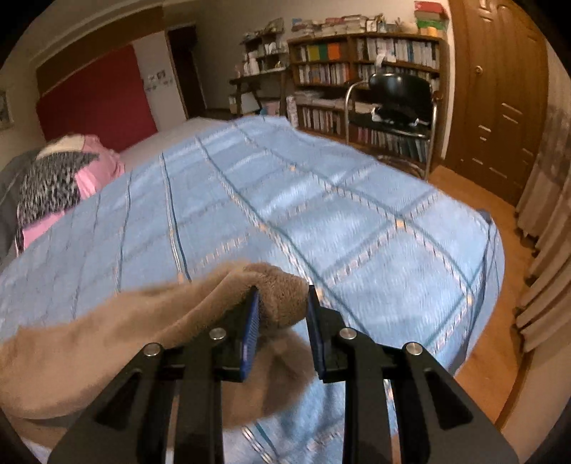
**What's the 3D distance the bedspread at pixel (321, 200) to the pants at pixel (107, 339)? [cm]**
About 33.3 cm

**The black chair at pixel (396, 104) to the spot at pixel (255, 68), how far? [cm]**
About 224.4 cm

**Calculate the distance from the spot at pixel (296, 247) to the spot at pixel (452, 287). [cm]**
About 18.1 cm

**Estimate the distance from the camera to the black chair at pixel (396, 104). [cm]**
About 97.0 cm

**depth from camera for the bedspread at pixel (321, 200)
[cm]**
About 31.3 cm

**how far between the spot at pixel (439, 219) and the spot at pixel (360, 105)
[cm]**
About 182.3 cm

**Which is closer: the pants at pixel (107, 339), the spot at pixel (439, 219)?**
The pants at pixel (107, 339)

